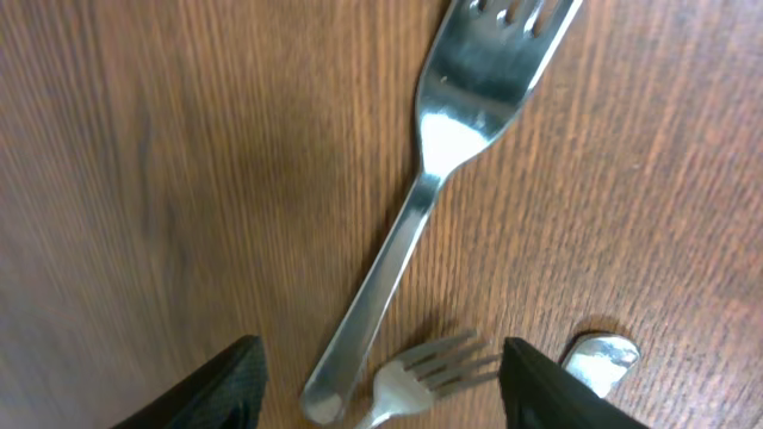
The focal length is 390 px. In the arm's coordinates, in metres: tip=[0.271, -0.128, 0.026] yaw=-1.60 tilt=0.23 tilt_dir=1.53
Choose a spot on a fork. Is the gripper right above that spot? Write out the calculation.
Fork: at (427, 374)
Where the gripper would land: (403, 274)
Offset right in the picture ~ 0.010 m
Offset up in the picture ~ -0.043 m
Picture right, in the arm's axes = (cos(yaw), sin(yaw)) = (cos(-1.60), sin(-1.60)) = (-0.029, -1.000)
Picture up, in the arm's axes = (-sin(yaw), cos(yaw)) = (1.000, -0.029)
Move = offset right * picture right + offset up * picture up = 0.010 * (-0.029, -1.000) + (-0.043) * (1.000, -0.029) = (-0.043, -0.009) m
New position = tip + move = (0.271, -0.128) + (-0.043, -0.009) = (0.228, -0.137) m
Distance to move = sqrt((-0.043)**2 + (-0.009)**2) = 0.044 m
Lined up (within 0.02 m)? 0.044 >= 0.02, so no
